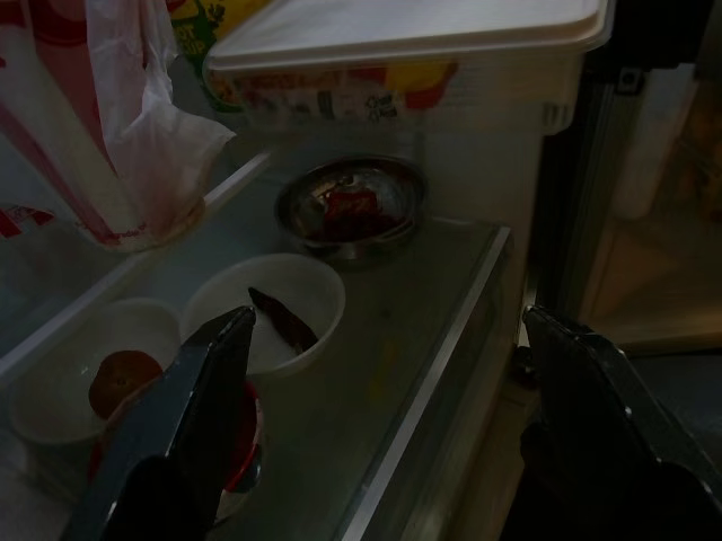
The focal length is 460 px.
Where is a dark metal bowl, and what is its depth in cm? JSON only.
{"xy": [397, 185], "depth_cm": 55.4}
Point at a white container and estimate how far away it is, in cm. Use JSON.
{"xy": [424, 64], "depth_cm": 23.4}
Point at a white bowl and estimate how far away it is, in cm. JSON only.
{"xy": [299, 281], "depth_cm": 49.4}
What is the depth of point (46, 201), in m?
0.246
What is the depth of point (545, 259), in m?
0.569
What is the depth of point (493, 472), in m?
0.657
